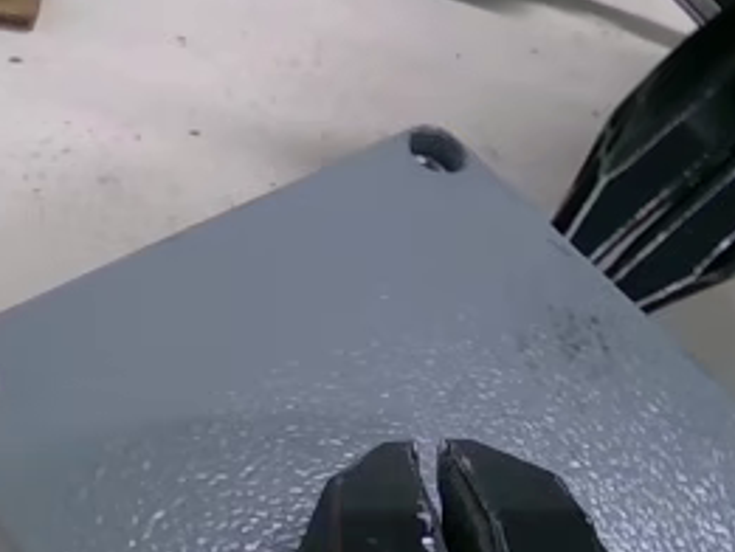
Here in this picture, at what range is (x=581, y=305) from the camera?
131mm

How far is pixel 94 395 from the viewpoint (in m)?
0.10

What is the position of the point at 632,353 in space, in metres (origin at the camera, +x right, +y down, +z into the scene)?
(0.030, 0.009, 0.127)

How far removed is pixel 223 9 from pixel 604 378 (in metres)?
0.14

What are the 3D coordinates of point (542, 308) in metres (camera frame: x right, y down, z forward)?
(0.020, 0.004, 0.129)

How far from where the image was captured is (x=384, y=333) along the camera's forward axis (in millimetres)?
119

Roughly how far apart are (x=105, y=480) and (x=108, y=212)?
95mm

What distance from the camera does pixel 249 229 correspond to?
124 mm

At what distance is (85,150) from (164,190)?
0.01 m

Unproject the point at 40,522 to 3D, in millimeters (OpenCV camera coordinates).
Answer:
(-28, 21, 92)

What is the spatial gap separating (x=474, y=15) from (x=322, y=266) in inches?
5.81

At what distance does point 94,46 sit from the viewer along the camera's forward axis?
210 millimetres

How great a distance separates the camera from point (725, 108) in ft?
0.53

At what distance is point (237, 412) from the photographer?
0.351ft

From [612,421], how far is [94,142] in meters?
0.11

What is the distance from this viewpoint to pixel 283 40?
0.745 feet

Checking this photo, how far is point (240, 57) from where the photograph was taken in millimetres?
220

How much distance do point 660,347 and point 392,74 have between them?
117 mm
